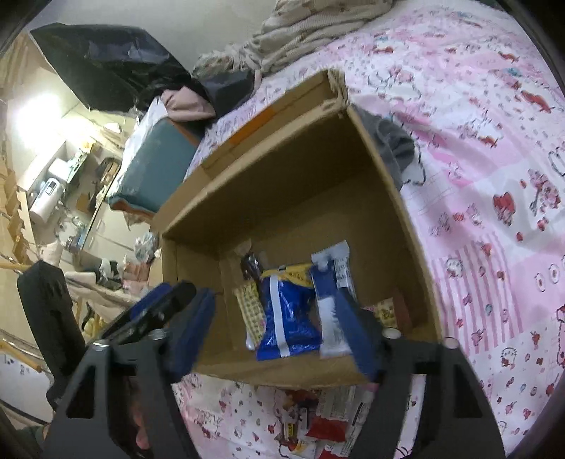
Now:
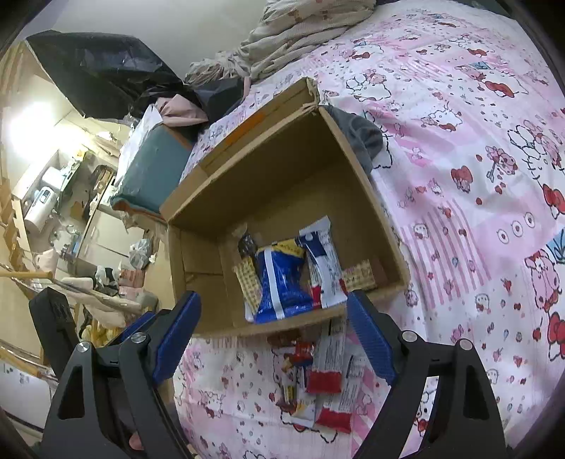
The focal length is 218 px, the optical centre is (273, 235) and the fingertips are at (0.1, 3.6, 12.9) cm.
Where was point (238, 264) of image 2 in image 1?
[239, 287]
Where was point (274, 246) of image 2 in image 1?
[282, 272]
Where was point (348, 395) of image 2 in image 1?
[351, 442]
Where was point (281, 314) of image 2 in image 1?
[286, 352]
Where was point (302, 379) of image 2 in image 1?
[304, 419]
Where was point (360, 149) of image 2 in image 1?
[390, 159]
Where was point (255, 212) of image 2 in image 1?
[261, 226]
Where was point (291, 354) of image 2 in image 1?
[293, 391]
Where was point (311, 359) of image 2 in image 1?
[316, 402]
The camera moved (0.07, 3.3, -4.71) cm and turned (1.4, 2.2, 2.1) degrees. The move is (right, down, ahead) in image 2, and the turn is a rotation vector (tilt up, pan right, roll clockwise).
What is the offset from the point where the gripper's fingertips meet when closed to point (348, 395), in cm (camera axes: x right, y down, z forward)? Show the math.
In image 1: (351, 442)
Lens distortion: too large to triangulate
Estimated depth ≈ 17.2 cm
Right of the camera ≈ 7.7 cm
Down from the camera ≈ 16.7 cm
Offset = (right, down, depth) - fingertips = (7.7, 16.7, 17.2) - (0.1, 3.6, 12.9) = (7.6, 13.1, 4.3) cm
Between the fingers? no
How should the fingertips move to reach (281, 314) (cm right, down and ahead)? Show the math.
In image 1: (286, 352)
Lens distortion: too large to triangulate
Estimated depth ≈ 25.2 cm
Right of the camera ≈ 1.0 cm
Down from the camera ≈ 9.6 cm
Offset = (right, down, depth) - fingertips = (1.0, 9.6, 25.2) - (0.1, 3.6, 12.9) = (0.9, 6.0, 12.3) cm
Between the fingers? no
